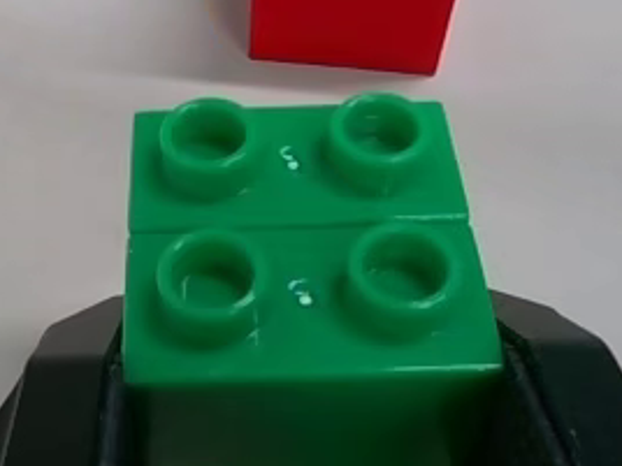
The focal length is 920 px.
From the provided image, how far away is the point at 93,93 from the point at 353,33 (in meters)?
0.04

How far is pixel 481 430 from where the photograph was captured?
84 millimetres

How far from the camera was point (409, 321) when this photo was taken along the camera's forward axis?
3.02 inches

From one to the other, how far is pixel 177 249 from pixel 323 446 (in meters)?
0.02

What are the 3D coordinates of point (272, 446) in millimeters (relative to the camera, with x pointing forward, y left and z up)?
(84, 4, -20)

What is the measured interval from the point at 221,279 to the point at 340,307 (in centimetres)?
1.1

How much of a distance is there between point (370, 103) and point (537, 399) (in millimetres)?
34

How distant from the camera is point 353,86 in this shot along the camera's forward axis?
15.3 centimetres

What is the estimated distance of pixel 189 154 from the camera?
0.300ft

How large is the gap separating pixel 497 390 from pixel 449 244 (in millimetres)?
13

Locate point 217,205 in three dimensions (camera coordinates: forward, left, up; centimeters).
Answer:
(8.7, 0.9, 0.3)

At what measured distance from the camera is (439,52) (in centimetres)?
15.2

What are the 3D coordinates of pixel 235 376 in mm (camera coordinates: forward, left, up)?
(75, 6, -12)

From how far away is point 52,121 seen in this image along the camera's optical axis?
14.0 centimetres

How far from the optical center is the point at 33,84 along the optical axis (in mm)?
145

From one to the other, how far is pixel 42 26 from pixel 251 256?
93 millimetres

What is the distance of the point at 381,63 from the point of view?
0.15m

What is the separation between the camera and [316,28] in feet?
0.49
